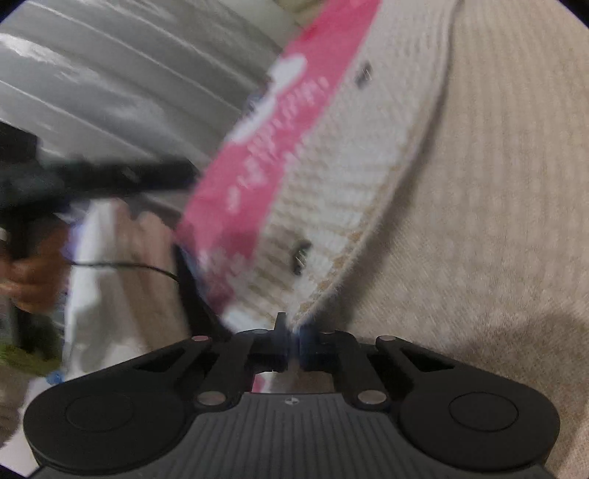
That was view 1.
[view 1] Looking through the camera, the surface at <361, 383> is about 0.062 meters away.
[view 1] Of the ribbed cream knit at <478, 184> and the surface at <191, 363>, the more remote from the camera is the ribbed cream knit at <478, 184>.
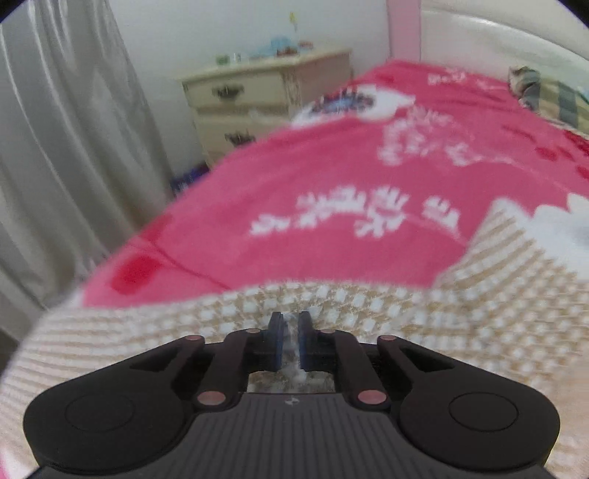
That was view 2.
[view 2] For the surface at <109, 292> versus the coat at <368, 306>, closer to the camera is the coat at <368, 306>.
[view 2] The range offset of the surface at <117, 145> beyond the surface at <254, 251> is 0.579 meters.
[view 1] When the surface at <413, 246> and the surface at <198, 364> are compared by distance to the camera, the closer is the surface at <198, 364>.
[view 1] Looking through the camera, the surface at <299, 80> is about 0.358 meters away.
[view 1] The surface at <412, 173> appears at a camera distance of 0.179 meters.
